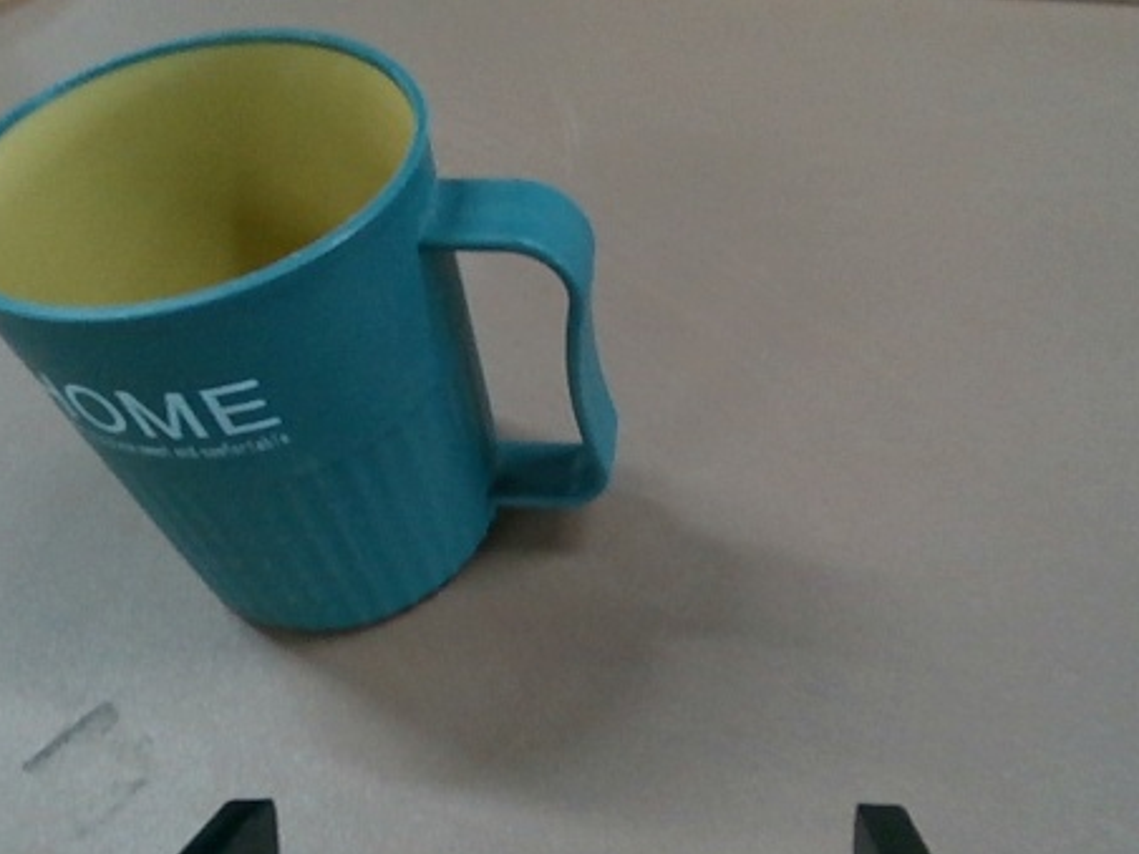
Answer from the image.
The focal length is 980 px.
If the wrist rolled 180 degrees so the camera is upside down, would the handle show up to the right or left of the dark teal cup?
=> left
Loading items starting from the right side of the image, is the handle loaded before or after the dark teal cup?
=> before
